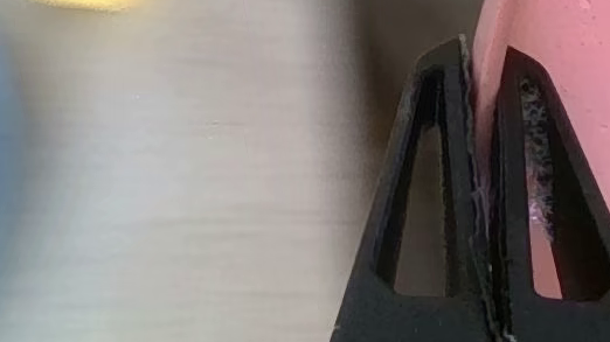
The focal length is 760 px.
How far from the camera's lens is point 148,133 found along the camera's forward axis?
264 mm

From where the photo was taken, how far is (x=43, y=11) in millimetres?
288

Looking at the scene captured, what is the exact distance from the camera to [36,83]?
11.07 inches

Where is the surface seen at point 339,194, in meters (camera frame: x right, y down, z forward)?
(0.012, 0.007, 0.241)

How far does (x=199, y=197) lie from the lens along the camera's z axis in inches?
9.97

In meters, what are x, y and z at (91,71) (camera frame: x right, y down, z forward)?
(-0.074, -0.036, 0.276)

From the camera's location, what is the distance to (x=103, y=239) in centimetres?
25.9

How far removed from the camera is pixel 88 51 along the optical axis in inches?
10.99

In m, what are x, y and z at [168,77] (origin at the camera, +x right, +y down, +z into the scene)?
(-0.045, -0.033, 0.268)

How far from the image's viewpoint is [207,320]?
0.24 meters

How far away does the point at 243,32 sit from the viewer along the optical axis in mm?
264

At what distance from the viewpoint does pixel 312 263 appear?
0.24 m
